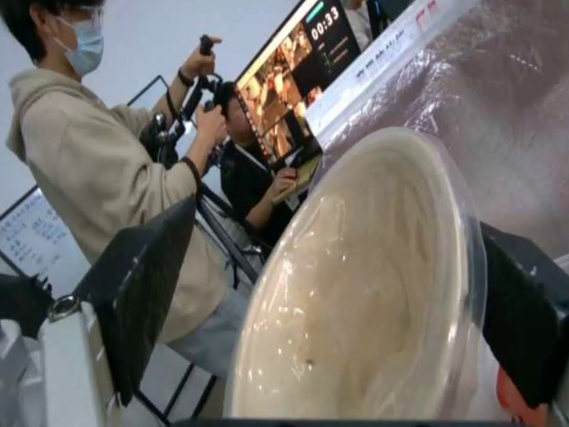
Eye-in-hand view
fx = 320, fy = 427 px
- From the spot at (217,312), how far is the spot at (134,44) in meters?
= 2.274
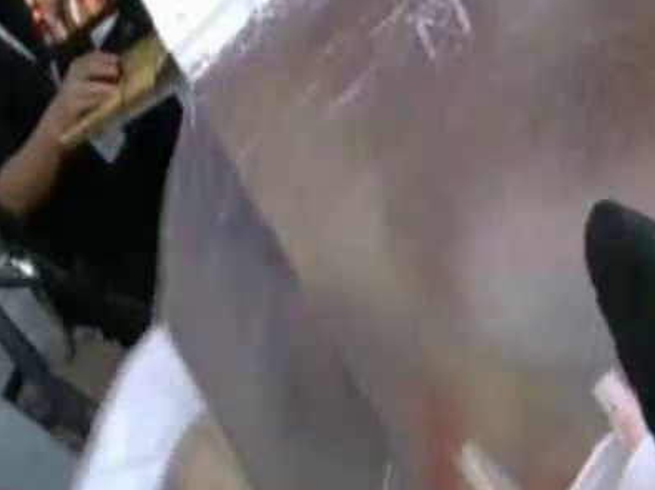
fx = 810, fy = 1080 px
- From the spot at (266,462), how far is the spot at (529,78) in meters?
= 0.161
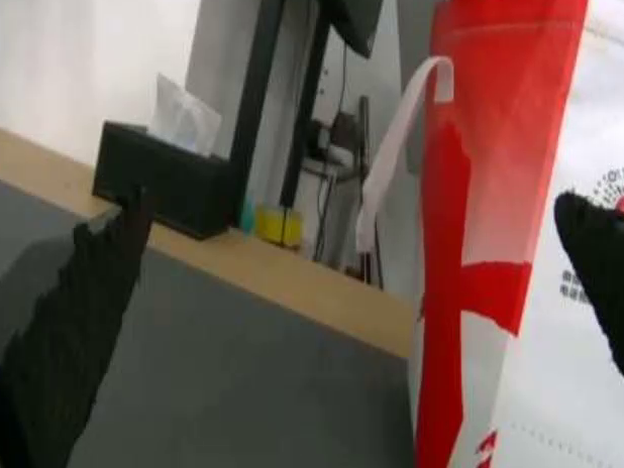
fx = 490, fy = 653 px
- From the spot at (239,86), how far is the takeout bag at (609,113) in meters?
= 0.972
